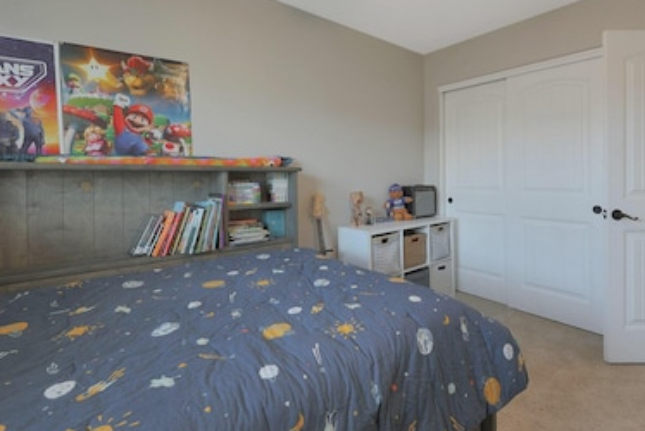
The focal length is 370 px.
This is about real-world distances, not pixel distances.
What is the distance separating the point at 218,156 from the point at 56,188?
0.78 meters

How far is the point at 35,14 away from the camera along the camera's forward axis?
1950 millimetres

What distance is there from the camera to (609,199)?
6.49ft

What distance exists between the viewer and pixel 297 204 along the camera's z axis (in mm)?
2597

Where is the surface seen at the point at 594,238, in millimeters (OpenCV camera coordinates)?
(1950, 163, 2360)

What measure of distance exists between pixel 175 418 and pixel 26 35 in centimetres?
199

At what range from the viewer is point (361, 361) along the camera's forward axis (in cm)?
100

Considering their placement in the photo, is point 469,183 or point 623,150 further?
point 469,183

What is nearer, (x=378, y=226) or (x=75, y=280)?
(x=75, y=280)

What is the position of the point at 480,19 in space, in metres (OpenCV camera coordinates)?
(1.24, -1.52, 2.58)

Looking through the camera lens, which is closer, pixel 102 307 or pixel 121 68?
pixel 102 307

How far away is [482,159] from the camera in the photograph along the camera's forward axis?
3.07 m

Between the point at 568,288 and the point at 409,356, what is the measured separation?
2.18 metres

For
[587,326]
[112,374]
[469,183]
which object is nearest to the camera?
[112,374]

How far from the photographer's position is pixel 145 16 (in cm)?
217

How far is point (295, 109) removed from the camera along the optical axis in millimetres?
2708

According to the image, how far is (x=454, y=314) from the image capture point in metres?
1.24

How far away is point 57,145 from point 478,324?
210cm

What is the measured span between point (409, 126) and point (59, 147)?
2.55 m

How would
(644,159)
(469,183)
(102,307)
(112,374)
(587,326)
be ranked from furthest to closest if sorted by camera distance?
(469,183) > (587,326) > (644,159) > (102,307) > (112,374)

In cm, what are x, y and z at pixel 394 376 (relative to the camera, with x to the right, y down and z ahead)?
(21, 43, 102)

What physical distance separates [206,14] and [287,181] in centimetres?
113

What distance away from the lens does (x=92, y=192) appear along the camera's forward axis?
2.10 metres
